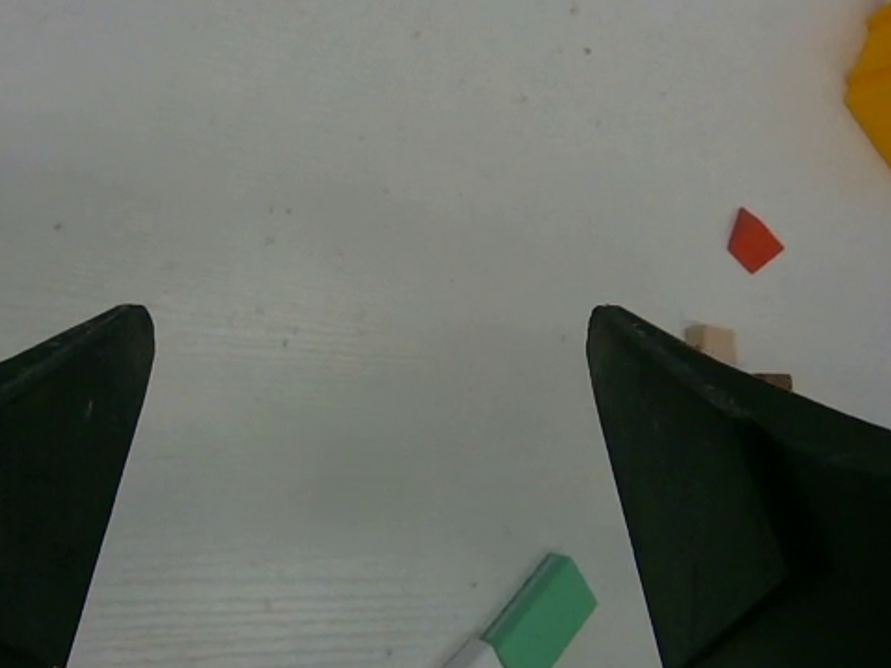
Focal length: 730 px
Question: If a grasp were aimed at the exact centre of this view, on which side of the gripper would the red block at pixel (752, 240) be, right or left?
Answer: right

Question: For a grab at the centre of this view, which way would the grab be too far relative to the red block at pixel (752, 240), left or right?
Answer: left

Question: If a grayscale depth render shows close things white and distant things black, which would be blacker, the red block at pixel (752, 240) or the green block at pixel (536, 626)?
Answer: the red block

